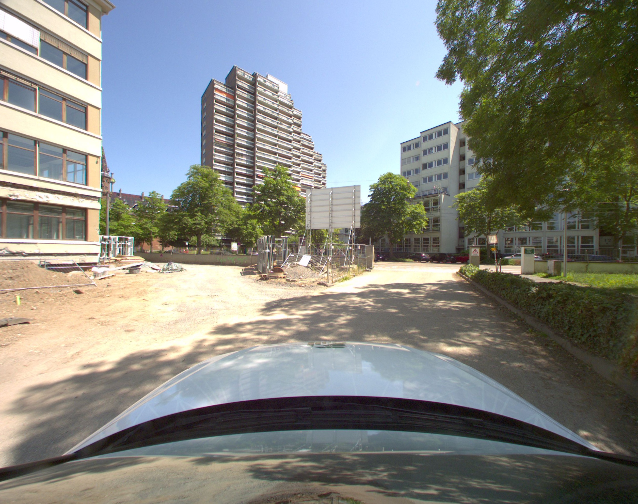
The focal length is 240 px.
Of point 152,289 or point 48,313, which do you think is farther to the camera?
point 152,289

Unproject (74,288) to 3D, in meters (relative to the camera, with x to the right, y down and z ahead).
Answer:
(-10.00, 1.51, 9.57)

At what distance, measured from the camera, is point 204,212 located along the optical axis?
3625cm

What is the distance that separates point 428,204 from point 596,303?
166 ft

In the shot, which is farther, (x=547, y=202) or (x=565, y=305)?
(x=547, y=202)

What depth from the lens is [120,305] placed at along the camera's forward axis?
6.68 meters

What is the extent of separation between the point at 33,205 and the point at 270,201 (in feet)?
57.2

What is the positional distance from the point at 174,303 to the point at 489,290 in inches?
410

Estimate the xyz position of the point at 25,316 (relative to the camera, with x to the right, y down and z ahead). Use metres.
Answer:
(-6.95, 1.51, 5.57)

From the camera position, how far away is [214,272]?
17706 millimetres

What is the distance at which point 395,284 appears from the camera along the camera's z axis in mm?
11281

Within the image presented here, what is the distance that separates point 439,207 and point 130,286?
4456 cm

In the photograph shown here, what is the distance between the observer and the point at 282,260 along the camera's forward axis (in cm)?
2126

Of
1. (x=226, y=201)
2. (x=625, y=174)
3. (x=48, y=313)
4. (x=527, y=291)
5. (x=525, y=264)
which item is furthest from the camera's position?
(x=226, y=201)

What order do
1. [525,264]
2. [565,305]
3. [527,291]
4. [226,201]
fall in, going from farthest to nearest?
[226,201] → [525,264] → [527,291] → [565,305]

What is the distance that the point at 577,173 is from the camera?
11211mm

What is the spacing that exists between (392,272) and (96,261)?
23.2 metres

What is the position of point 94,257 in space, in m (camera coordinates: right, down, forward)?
(-18.24, 0.55, 18.99)

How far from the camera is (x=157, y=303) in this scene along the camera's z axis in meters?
7.45

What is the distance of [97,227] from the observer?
19164mm

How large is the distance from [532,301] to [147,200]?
145 ft

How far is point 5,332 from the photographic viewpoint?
14.5ft

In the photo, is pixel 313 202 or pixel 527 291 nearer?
pixel 527 291
